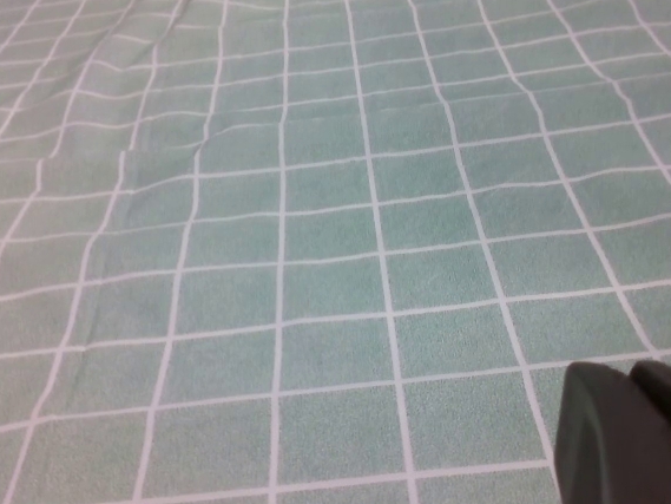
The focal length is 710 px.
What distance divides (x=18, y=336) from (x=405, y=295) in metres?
0.176

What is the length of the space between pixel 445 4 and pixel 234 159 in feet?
0.782

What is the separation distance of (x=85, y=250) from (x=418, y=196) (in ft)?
0.566

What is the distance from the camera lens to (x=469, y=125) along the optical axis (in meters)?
0.410

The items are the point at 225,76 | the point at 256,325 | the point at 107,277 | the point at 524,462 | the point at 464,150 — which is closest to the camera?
the point at 524,462

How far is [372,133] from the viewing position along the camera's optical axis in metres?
0.418

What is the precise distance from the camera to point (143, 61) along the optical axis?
0.531 metres

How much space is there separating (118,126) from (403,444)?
1.001 feet

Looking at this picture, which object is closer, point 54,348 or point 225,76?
point 54,348

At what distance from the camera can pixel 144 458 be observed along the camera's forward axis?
0.267 meters

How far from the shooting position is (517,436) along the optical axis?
0.824 ft

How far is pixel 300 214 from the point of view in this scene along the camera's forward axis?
0.368 metres

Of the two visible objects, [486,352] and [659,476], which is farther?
[486,352]

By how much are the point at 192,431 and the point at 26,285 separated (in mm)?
138

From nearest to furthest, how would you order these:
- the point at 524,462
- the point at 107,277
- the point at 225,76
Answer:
the point at 524,462 → the point at 107,277 → the point at 225,76

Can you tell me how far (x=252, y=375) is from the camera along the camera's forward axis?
0.950 ft

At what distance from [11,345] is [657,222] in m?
0.298

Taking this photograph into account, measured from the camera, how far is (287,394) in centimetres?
27.9

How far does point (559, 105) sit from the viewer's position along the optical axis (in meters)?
0.411

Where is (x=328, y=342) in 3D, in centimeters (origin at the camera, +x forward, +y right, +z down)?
(29.8, -0.3, 3.8)

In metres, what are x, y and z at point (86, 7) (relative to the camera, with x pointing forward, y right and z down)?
(0.645, -0.221, -0.217)

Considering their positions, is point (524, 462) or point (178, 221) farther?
point (178, 221)

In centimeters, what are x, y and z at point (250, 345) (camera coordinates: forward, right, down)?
(30.2, -3.6, 4.0)
